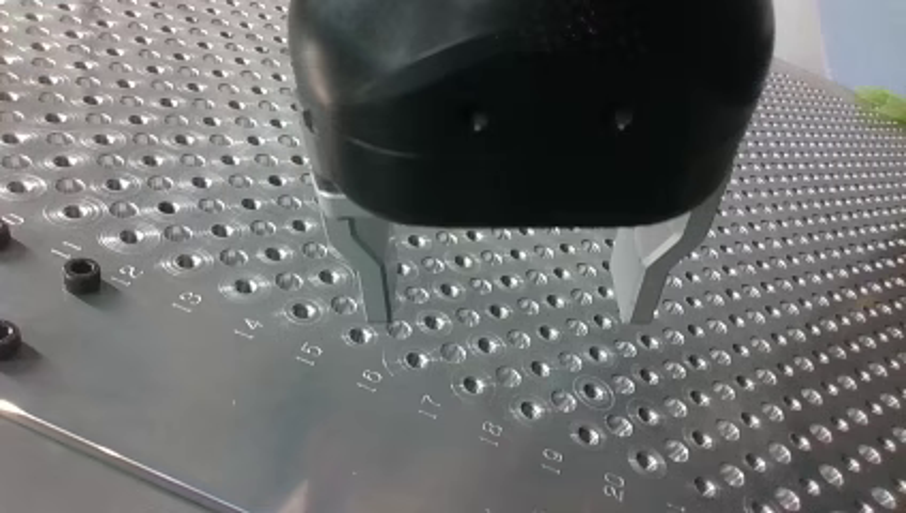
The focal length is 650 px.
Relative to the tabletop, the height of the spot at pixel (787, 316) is 0mm.
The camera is 150mm above the tabletop.
